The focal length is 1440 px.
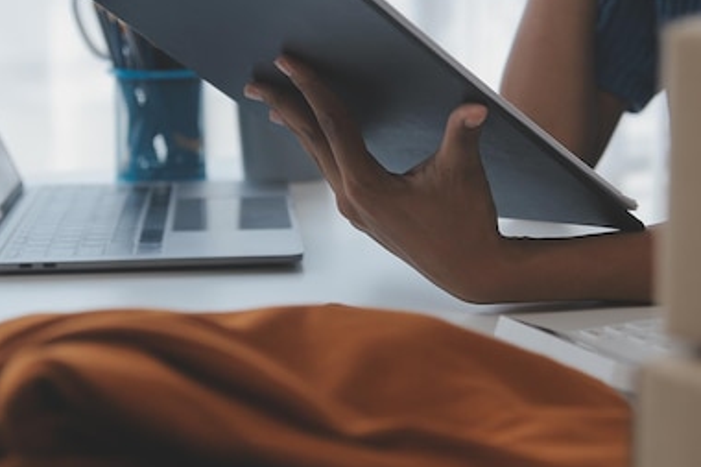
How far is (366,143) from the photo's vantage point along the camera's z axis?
1025mm

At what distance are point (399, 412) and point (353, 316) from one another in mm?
72

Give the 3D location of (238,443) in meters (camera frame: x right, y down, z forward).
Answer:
(-0.04, 0.07, 0.50)

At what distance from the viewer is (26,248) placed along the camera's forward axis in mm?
1089

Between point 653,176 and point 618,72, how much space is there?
1.81 meters

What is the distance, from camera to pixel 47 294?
0.99 metres

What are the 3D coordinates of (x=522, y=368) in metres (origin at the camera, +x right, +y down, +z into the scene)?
(0.07, 0.06, 0.59)

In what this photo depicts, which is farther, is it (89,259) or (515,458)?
(89,259)

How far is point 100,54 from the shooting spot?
1403mm

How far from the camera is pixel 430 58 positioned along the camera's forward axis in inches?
31.2

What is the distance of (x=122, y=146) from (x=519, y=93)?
1.26 ft

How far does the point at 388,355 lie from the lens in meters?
0.57

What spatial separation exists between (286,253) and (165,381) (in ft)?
1.80

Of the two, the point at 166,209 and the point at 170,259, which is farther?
the point at 166,209

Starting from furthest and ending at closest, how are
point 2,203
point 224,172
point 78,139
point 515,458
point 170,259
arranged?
point 78,139 → point 224,172 → point 2,203 → point 170,259 → point 515,458

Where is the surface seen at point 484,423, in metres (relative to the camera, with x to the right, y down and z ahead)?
(0.05, 0.07, 0.54)

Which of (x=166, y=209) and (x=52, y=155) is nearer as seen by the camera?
(x=166, y=209)

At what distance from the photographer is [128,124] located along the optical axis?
1368 mm

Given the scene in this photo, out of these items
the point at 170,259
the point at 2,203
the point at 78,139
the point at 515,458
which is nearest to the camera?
the point at 515,458

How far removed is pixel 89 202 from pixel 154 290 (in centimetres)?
31

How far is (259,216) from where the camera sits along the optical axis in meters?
1.20

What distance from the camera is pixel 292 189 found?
1.37 metres

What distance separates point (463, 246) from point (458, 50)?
211 centimetres
